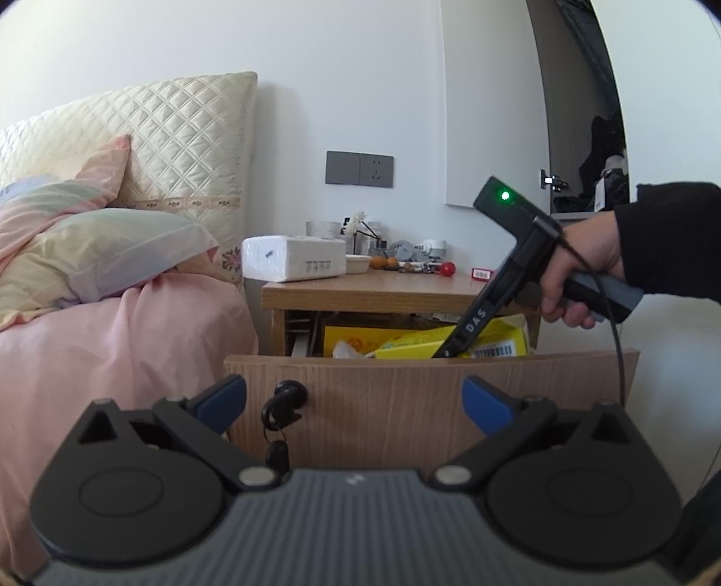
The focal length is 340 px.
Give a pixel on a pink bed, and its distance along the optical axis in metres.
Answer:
[112,342], 0.221 metres

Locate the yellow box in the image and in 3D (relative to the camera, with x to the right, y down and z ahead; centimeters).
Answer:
(491, 345), at (12.1, 4.2, 28.4)

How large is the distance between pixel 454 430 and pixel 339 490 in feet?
0.705

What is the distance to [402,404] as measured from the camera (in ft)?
0.760

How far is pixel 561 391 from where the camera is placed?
0.810 feet

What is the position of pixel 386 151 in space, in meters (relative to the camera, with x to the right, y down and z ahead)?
(0.073, -0.379, 0.796)

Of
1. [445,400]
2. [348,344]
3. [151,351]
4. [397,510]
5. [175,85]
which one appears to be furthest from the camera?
[175,85]

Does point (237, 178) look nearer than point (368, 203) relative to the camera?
Yes

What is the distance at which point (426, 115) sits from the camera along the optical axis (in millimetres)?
791

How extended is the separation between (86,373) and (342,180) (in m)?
0.724

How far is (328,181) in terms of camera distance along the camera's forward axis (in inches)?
31.04

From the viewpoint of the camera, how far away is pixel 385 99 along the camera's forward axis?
0.769 m

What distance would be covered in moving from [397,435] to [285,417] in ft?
0.286

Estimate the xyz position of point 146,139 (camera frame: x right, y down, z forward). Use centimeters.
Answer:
(-47.5, -35.9, 57.6)

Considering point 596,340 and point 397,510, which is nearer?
point 397,510

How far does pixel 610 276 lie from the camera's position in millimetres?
227

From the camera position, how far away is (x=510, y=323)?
28.7cm

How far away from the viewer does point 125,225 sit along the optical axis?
355 mm

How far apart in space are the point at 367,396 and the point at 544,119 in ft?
3.359
